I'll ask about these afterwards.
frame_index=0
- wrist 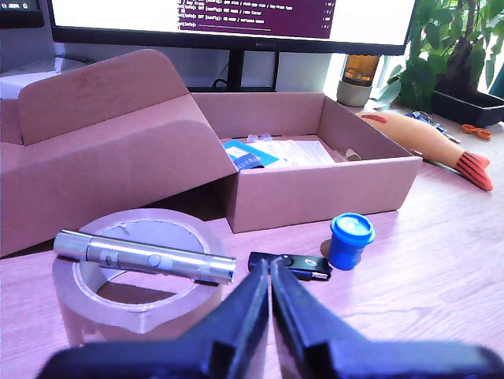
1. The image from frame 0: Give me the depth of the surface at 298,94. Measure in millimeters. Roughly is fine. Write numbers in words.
five hundred six millimetres
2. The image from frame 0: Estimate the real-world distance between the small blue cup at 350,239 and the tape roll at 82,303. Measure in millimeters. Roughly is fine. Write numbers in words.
one hundred ninety-nine millimetres
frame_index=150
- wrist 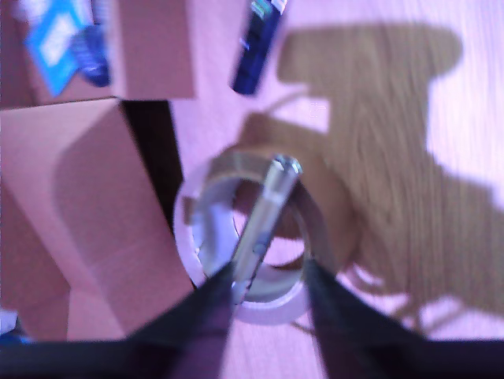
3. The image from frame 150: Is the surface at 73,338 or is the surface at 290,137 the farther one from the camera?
the surface at 73,338
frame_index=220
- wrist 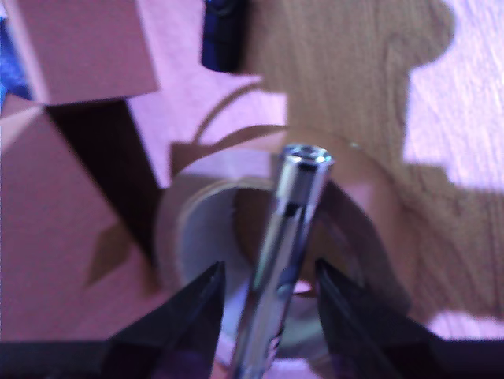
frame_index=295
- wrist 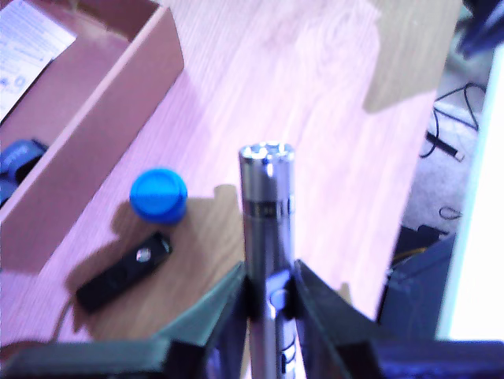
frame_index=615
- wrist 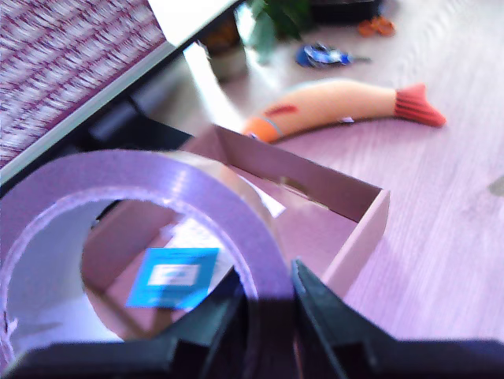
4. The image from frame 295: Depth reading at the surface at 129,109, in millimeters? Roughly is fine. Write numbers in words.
two hundred sixty-five millimetres
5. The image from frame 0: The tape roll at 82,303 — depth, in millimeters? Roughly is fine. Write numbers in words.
one hundred ninety-six millimetres
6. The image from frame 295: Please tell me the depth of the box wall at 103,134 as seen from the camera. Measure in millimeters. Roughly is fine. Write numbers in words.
two hundred forty-nine millimetres
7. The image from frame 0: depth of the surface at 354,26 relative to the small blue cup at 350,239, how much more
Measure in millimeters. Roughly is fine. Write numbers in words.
two hundred seventy-seven millimetres
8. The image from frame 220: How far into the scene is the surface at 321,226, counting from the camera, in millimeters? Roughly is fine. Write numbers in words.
one hundred eighty-one millimetres
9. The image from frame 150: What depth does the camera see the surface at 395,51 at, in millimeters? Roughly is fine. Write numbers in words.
one hundred ninety-one millimetres
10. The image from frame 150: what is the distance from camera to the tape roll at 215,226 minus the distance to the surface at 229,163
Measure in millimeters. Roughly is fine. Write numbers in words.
forty millimetres
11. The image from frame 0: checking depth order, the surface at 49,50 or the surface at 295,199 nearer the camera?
the surface at 295,199
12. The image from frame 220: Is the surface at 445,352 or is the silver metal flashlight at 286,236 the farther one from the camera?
the silver metal flashlight at 286,236
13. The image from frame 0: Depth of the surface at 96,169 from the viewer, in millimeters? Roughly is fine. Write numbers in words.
two hundred fifty-nine millimetres
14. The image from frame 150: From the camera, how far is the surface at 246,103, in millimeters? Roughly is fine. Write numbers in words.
two hundred forty-two millimetres
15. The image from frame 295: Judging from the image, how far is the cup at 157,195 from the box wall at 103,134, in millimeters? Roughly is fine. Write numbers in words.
sixty-one millimetres
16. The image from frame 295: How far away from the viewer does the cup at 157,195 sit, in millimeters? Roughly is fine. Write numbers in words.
two hundred thirty-five millimetres
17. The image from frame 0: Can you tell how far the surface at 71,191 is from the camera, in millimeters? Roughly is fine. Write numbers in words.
two hundred sixty-three millimetres
